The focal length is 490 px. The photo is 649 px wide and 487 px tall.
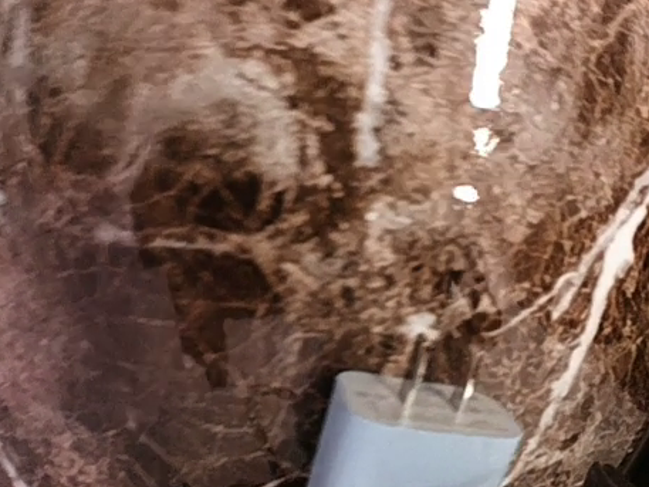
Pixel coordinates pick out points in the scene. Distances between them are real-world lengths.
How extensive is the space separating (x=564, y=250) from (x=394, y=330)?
0.04 meters

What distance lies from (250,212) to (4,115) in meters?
0.06

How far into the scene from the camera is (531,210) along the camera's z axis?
101 mm

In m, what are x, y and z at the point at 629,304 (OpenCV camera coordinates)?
(0.081, 0.016, 0.112)

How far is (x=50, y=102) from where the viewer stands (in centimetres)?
8.8

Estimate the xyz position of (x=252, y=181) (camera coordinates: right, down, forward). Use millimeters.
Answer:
(-15, -12, 97)

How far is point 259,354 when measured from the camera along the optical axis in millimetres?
111

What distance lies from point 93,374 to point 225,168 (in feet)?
0.21

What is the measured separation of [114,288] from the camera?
0.339 feet

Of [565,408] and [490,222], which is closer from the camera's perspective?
[490,222]

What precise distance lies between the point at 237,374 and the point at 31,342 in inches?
2.15

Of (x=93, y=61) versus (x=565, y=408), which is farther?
(x=565, y=408)

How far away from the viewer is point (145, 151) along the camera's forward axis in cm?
9.3

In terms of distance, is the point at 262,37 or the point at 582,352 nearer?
the point at 262,37

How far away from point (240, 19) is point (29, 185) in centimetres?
5.8

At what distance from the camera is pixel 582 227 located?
4.06 inches

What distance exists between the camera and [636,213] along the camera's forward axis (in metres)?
0.10

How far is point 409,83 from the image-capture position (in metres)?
0.09

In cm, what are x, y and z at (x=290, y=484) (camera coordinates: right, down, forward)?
(-1.1, 6.8, 12.7)

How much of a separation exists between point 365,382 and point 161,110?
73mm

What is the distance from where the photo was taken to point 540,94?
9.2cm
